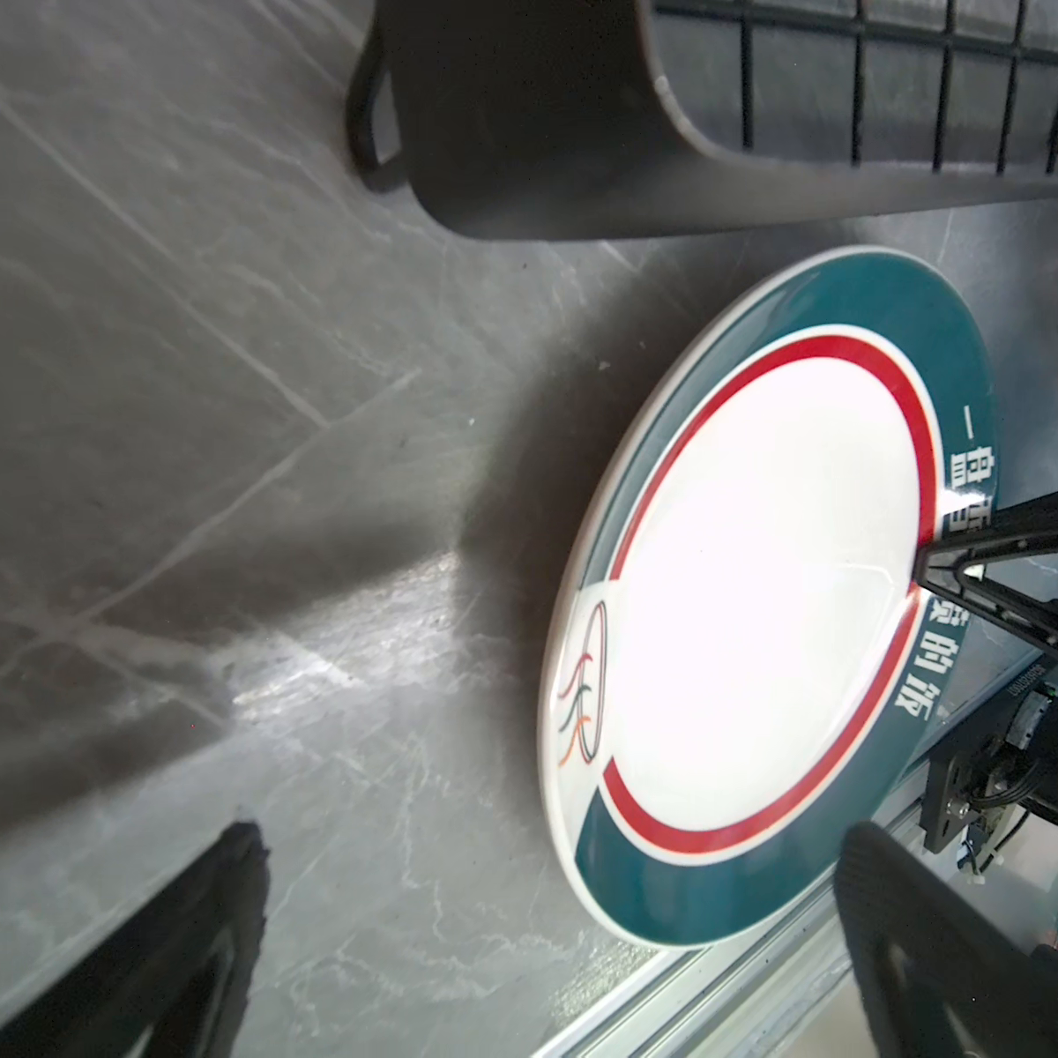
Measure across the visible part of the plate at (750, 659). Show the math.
True span ≈ 19.5 cm
Opposite edges: (647, 942), (888, 250)
Span in pixels = √((888 - 647)² + (942 - 250)²) = 733 px
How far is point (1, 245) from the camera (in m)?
0.08
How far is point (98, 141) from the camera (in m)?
0.09
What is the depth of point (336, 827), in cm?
13.3
